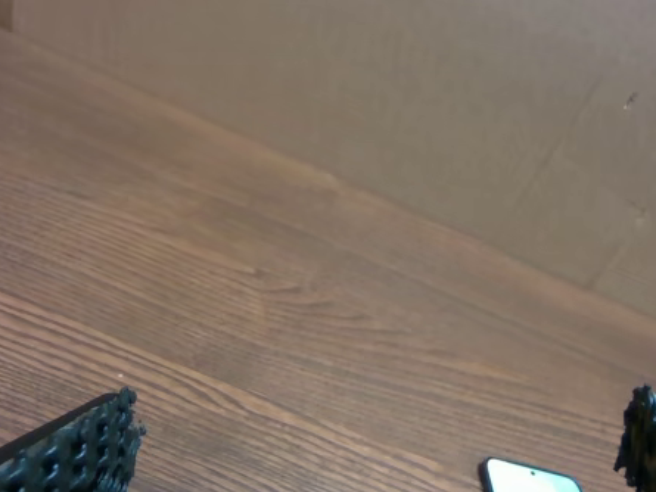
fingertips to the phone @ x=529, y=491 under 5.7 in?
No.
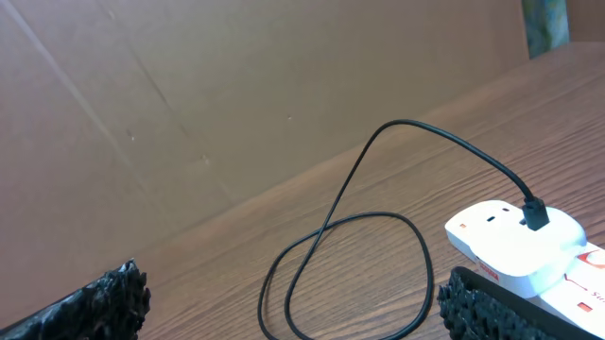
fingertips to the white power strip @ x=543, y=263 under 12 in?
Yes.
